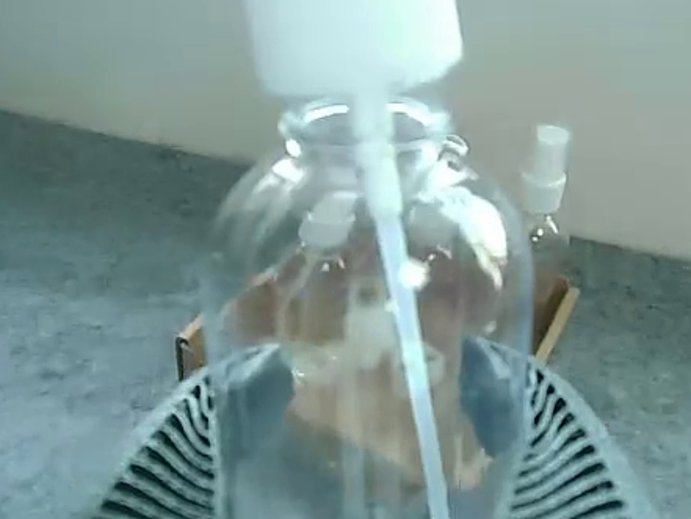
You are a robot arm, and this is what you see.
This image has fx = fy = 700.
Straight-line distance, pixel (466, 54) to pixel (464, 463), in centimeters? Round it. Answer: 36 centimeters
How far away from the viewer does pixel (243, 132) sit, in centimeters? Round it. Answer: 52 centimeters
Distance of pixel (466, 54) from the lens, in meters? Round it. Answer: 0.44 meters
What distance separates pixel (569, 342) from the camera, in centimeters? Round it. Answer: 41 centimeters
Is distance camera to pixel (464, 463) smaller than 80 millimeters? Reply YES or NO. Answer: NO
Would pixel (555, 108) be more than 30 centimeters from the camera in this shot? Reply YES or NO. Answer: YES
